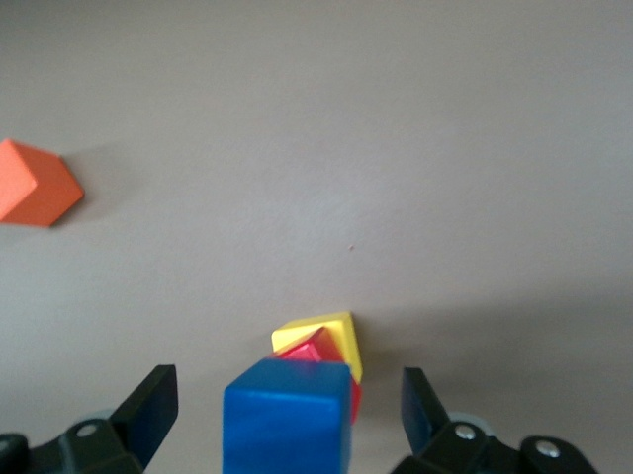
With 30 cm more along my pointing direction, would I still be short of the orange cube near x=41, y=190? Return a boolean.
=> False
how far sideways is the orange cube near x=41, y=190 from the tool tip
=> Left: 21.6 cm.
Distance between end-effector fingertips and the blue block near x=287, y=407?
=> 1.8 cm.
